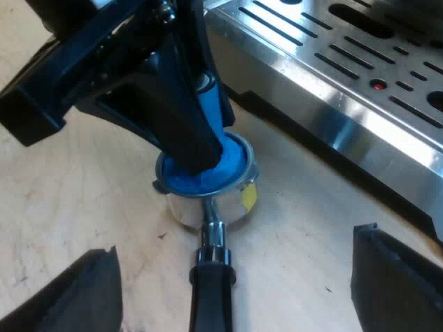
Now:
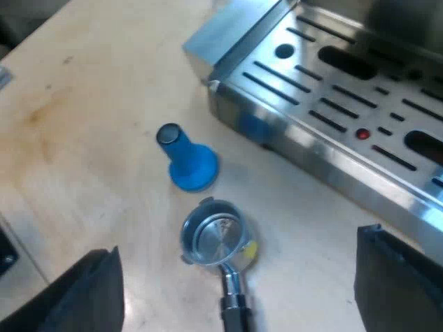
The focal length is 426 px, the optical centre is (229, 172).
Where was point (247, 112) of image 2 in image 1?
[239, 46]
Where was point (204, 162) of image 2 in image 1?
hidden
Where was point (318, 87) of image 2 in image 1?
[326, 34]
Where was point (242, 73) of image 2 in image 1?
[237, 7]
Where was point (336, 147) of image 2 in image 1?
[346, 92]
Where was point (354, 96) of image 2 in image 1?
[368, 49]
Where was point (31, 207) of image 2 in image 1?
out of view
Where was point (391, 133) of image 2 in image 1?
[412, 90]
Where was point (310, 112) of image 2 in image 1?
[316, 54]
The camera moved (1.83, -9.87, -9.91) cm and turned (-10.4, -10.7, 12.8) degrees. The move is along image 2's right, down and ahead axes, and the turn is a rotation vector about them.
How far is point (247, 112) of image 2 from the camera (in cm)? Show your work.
Same point in image 1: (239, 46)
Lens distortion: small
Corrected for the turn = (239, 46) rotated by (10.4, 10.7, -12.8) degrees = (283, -55)
Parallax in y = -55 − 112 = -167 px
Pixels from centre = -55 − 172 = -227 px
Depth = (focal length × move down − pixels from centre × move ahead) ÷ parallax = (426 × (-9.87) − (-227) × (-9.91)) ÷ (-167) = (-4204.62 − 2249.57) ÷ (-167) = -6454.19 ÷ (-167) = 38.6 cm
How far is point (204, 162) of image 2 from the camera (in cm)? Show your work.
Same point in image 1: hidden, so can't triangulate
Depth by eye ≈ 41.3 cm
